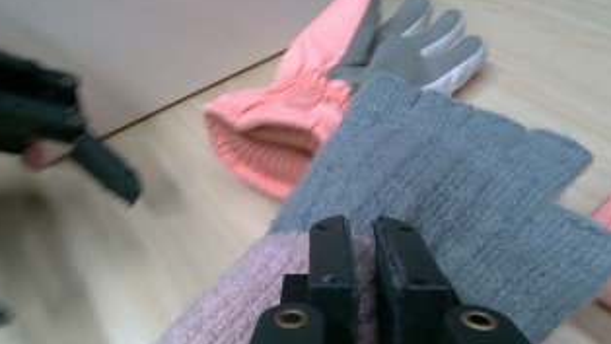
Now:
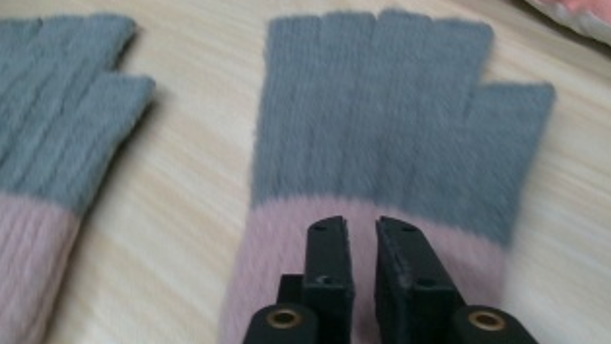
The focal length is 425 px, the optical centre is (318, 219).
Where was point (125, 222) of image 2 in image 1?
out of view
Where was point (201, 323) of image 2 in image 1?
out of view
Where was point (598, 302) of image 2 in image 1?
out of view
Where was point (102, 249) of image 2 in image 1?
out of view
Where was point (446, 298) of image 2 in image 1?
on the gripper
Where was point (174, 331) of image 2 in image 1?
out of view
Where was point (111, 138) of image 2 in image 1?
out of view
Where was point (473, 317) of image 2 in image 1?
on the gripper
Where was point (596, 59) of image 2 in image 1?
out of view
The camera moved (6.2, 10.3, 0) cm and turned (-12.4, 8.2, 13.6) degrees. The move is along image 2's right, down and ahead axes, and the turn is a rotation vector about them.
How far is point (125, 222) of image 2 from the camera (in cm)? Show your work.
In image 1: out of view, so can't triangulate
Estimated depth ≈ 16.0 cm
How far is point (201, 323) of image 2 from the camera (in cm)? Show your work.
In image 1: out of view, so can't triangulate
Estimated depth ≈ 14.1 cm
